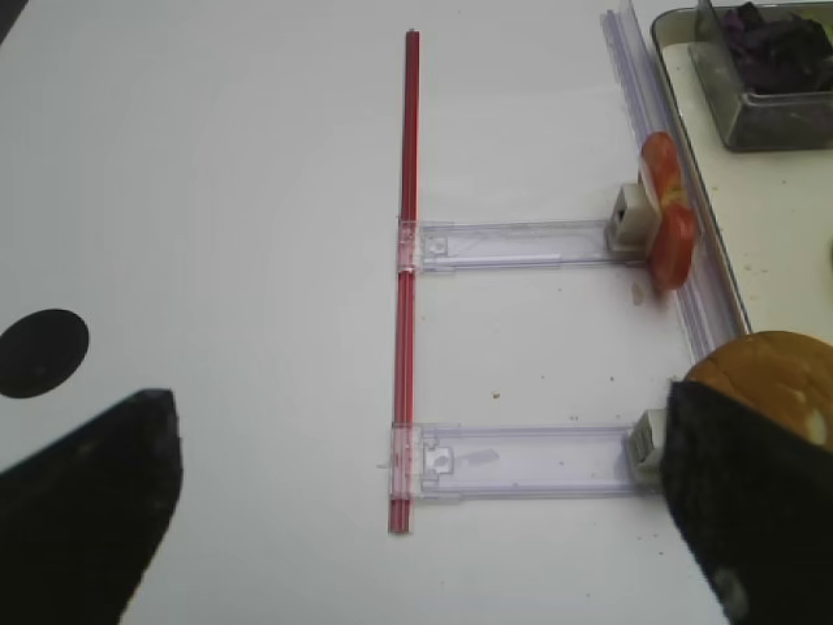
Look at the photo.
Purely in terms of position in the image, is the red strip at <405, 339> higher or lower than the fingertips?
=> higher
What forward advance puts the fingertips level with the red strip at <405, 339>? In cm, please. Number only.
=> 23.5
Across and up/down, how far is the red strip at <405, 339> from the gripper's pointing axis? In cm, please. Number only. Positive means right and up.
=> -0.6, -9.8
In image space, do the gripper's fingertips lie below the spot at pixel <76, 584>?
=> no
